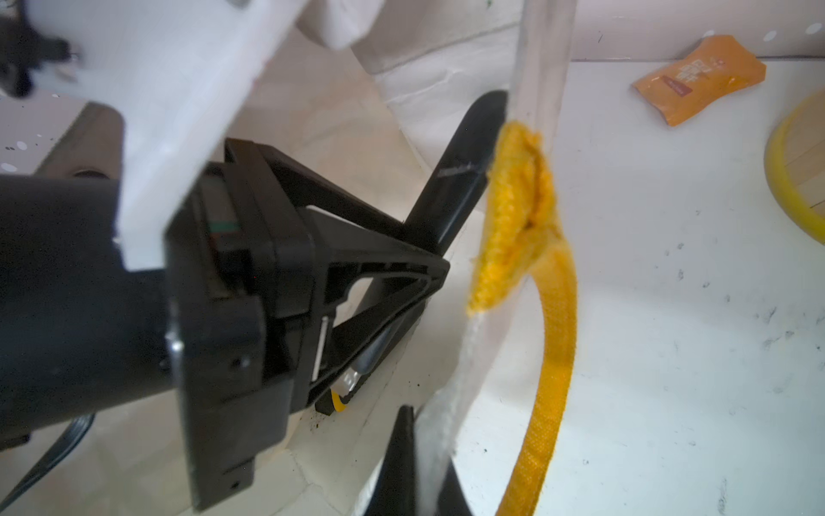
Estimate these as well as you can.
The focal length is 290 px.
Q1. For my lab report, what is the width of the orange packet located at (720, 69), in centimetres? Answer in a sentence.
A1. It measures about 5.2 cm.

